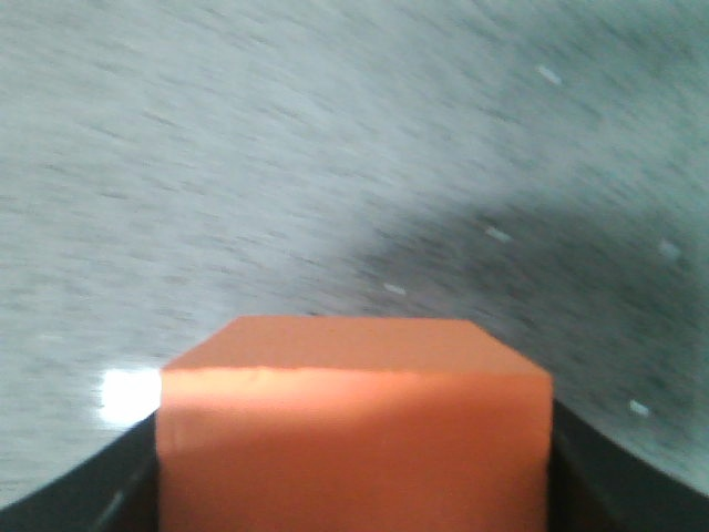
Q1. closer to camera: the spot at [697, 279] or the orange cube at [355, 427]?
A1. The orange cube at [355, 427]

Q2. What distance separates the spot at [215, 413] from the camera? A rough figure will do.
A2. 8 cm

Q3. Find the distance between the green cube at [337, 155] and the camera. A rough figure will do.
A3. Not in view

